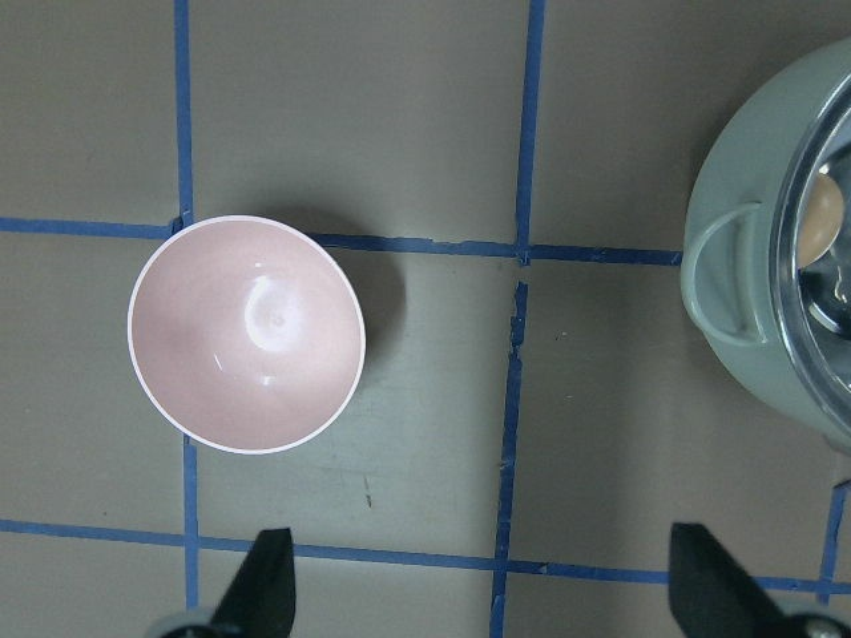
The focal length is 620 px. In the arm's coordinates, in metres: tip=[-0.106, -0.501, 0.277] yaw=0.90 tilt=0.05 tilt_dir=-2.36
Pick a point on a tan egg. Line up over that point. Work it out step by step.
Tan egg: at (826, 206)
Where the gripper would land: (468, 358)
Offset right in the image ≈ 0.200 m
Offset up in the image ≈ 0.097 m
Image right, in the arm's axes = (cos(yaw), sin(yaw)) = (cos(0.90), sin(0.90)) = (0.622, 0.783)
Image up, in the arm's axes = (-sin(yaw), cos(yaw)) = (-0.783, 0.622)
Move = offset right * image right + offset up * image up = 0.200 * (0.622, 0.783) + 0.097 * (-0.783, 0.622) = (0.048, 0.217) m
Goal = tip + move = (-0.106, -0.501) + (0.048, 0.217) = (-0.058, -0.284) m
Distance to move = sqrt(0.048^2 + 0.217^2) = 0.222 m
Already lined up (within 0.02 m)? 0.222 >= 0.02, so no
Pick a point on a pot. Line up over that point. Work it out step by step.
Pot: at (769, 315)
Where the gripper would land: (468, 358)
Offset right in the image ≈ 0.146 m
Offset up in the image ≈ 0.042 m
Image right, in the arm's axes = (cos(yaw), sin(yaw)) = (cos(0.90), sin(0.90)) = (0.622, 0.783)
Image up, in the arm's axes = (-sin(yaw), cos(yaw)) = (-0.783, 0.622)
Move = offset right * image right + offset up * image up = 0.146 * (0.622, 0.783) + 0.042 * (-0.783, 0.622) = (0.058, 0.140) m
Goal = tip + move = (-0.106, -0.501) + (0.058, 0.140) = (-0.048, -0.361) m
Distance to move = sqrt(0.058^2 + 0.140^2) = 0.152 m
Already lined up (within 0.02 m)? 0.152 >= 0.02, so no
